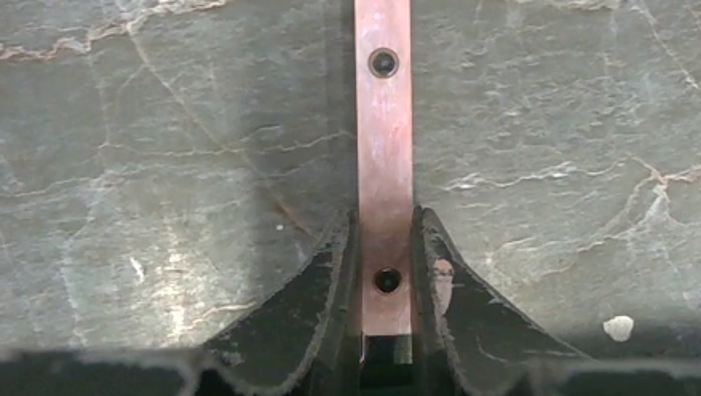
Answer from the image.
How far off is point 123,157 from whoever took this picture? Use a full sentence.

The z-distance from the camera to point 123,157 is 15.0 centimetres.

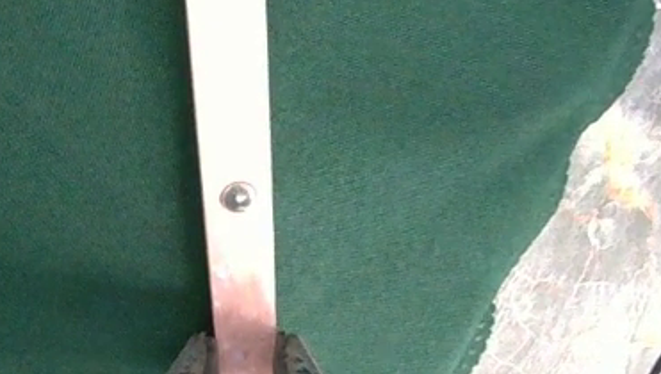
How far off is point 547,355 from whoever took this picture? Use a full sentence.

The z-distance from the camera to point 547,355 is 21.9 centimetres.

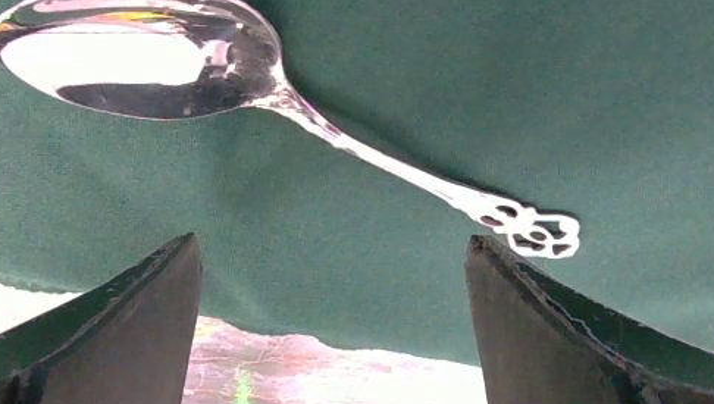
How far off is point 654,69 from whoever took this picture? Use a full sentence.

The z-distance from the camera to point 654,69 is 14.2 centimetres.

